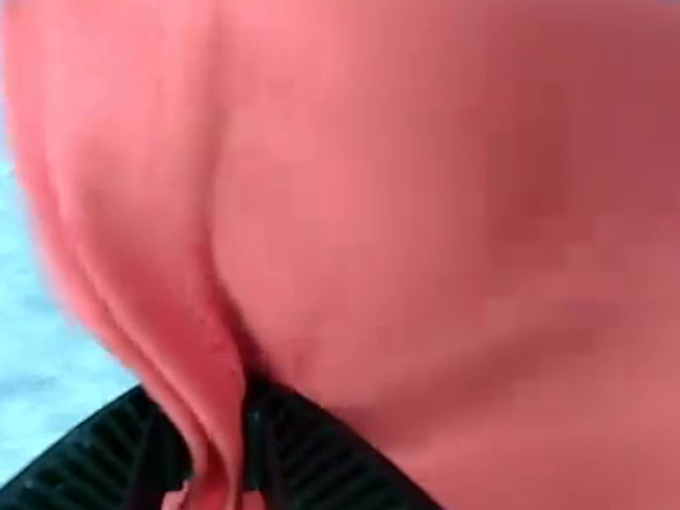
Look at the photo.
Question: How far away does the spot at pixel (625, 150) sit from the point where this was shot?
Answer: About 10.2 cm.

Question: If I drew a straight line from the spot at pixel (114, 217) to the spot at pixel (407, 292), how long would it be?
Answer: Looks like 4.2 cm.

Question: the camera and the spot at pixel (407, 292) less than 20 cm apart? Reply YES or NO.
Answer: YES

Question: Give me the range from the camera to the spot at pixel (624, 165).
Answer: About 10.3 cm from the camera.

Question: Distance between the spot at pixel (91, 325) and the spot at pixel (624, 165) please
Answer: ~7.3 cm

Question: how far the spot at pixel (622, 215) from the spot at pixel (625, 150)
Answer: Best guess: 1.0 cm.

